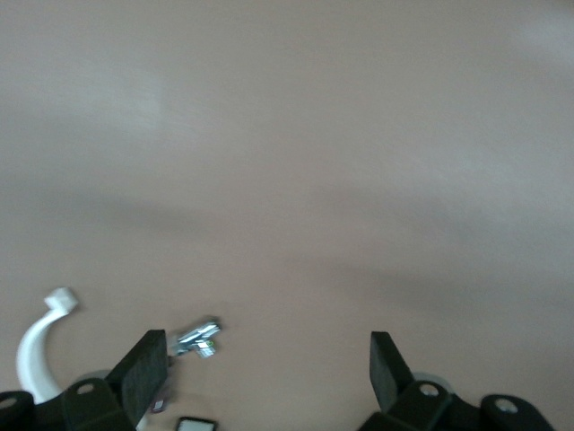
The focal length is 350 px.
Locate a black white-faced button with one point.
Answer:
[195,425]

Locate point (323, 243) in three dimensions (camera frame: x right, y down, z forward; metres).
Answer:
(0.039, 0.028, 0.404)

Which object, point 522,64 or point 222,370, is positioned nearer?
point 522,64

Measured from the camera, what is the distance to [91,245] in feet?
1.312

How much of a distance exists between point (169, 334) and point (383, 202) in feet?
0.982

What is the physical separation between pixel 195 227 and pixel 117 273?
0.108 m

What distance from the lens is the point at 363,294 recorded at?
416mm

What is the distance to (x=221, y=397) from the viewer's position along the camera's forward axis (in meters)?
0.438

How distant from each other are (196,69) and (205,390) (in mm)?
380

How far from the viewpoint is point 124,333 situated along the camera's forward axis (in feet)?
1.379

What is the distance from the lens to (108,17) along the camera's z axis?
0.357 m

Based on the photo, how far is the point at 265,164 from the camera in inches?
15.23

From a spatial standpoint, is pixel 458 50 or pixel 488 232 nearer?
pixel 458 50

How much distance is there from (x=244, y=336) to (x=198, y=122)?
256 mm

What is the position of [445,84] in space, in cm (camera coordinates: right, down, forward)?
(16.8, -14.6, 37.4)

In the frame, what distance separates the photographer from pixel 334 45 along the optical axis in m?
0.365

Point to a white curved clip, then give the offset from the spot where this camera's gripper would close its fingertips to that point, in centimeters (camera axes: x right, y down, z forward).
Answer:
(39,346), offset (-29.4, 9.2, 25.5)

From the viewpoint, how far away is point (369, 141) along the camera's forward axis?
0.384m
